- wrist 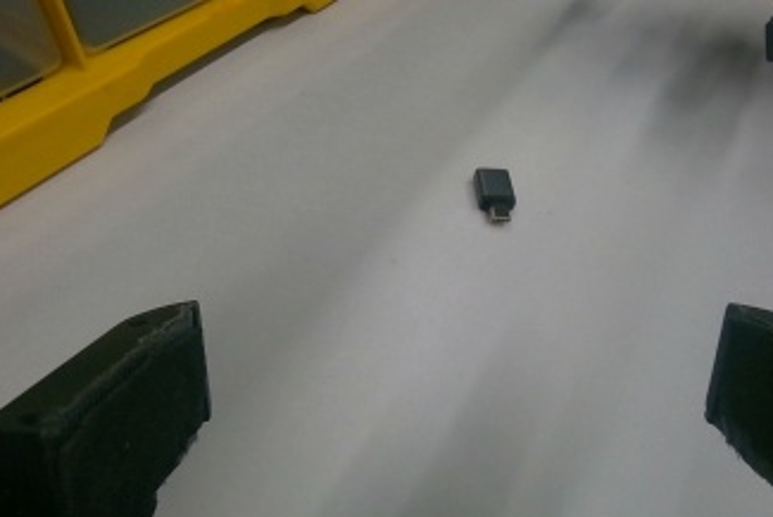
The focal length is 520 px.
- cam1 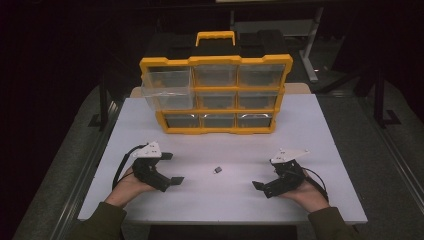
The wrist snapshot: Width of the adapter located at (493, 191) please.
16mm.
